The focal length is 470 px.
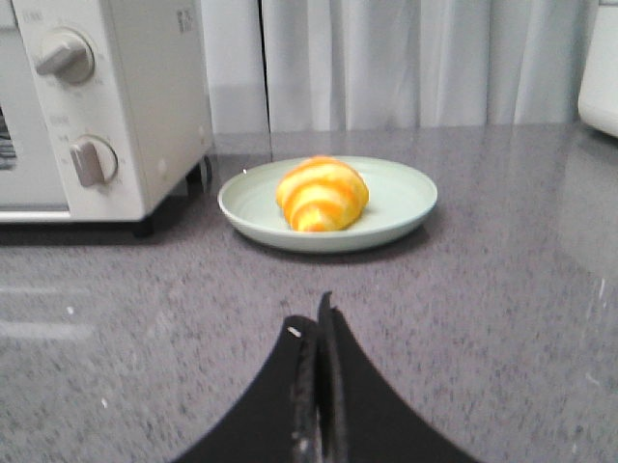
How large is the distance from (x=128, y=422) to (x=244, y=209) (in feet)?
0.803

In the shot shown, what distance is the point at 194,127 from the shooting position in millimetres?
505

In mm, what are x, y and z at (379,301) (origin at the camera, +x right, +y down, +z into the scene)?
(49, 54, 317)

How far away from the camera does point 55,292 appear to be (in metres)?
0.345

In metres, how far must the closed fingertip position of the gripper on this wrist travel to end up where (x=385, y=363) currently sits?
0.159

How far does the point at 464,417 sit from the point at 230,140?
1.906 feet

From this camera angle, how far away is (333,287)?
0.335m

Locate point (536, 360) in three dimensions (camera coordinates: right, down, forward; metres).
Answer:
(0.125, 0.076, 0.260)

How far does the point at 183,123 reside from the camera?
1.549 ft

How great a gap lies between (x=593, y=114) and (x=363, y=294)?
0.483 meters

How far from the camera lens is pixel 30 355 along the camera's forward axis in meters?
0.283

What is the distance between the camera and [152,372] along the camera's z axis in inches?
10.42

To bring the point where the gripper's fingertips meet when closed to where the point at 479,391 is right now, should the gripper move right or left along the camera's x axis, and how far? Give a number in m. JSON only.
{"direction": "right", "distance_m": 0.084}

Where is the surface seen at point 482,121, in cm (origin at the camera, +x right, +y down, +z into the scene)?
(27.3, -15.4, 74.0)

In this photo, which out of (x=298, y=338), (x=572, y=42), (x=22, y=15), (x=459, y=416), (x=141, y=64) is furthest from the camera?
(x=572, y=42)

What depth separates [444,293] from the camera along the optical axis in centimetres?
32.2

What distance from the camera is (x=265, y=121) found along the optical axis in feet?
2.502

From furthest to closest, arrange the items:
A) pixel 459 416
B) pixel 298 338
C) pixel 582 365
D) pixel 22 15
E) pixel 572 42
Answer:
pixel 572 42 → pixel 22 15 → pixel 582 365 → pixel 459 416 → pixel 298 338

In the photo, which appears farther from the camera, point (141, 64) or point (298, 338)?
point (141, 64)

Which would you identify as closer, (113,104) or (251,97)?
(113,104)

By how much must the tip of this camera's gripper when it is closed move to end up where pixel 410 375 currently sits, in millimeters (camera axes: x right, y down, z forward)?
(53, 50, 137)

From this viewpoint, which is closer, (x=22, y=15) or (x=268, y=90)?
(x=22, y=15)

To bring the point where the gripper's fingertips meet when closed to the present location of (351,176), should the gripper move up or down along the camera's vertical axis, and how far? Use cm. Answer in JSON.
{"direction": "up", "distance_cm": 7.1}

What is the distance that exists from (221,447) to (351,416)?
0.77 inches

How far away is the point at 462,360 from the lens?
0.859 feet

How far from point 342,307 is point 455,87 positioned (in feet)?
1.717

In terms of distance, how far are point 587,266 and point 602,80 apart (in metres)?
0.365
